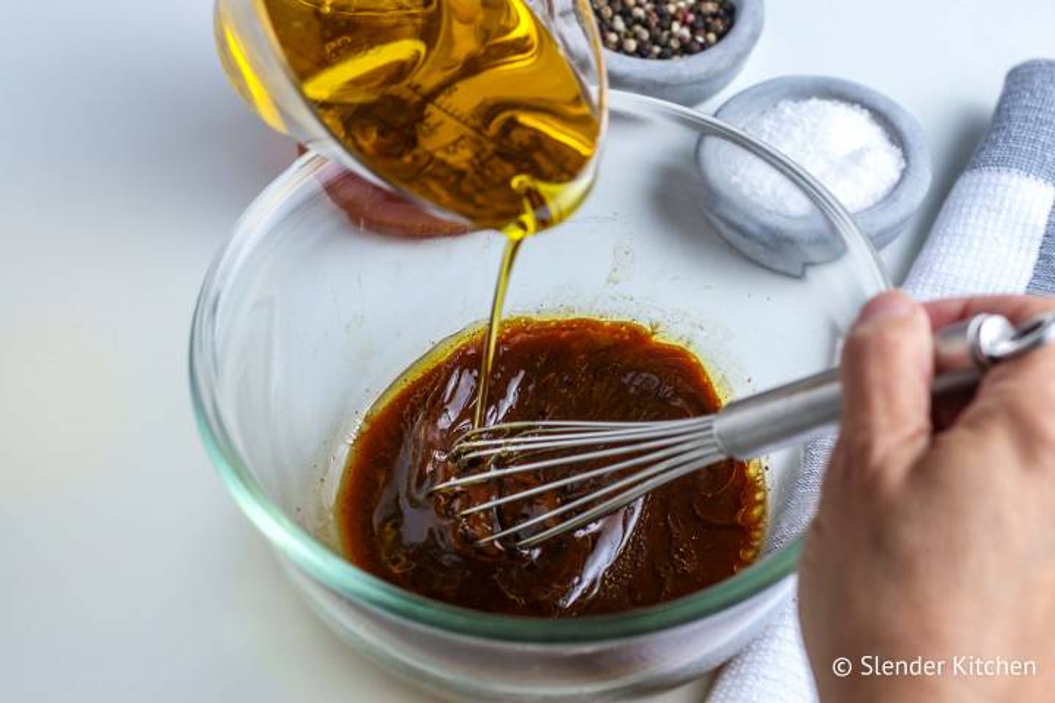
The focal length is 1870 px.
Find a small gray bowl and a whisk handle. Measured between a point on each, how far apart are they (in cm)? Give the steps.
Small gray bowl: at (808, 229), depth ≈ 64.7 cm
Whisk handle: at (825, 388), depth ≈ 50.9 cm
Offset in the image plane ≈ 5.5 cm
Depth offset = 64.7 - 50.9 = 13.8 cm
Straight-line distance = sqrt(offset in the image plane^2 + depth offset^2) = sqrt(5.5^2 + 13.8^2) = 14.9 cm
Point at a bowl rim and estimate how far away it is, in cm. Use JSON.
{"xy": [383, 589], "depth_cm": 53.6}
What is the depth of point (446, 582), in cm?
61.1
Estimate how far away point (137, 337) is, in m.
0.727
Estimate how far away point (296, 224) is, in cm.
64.4
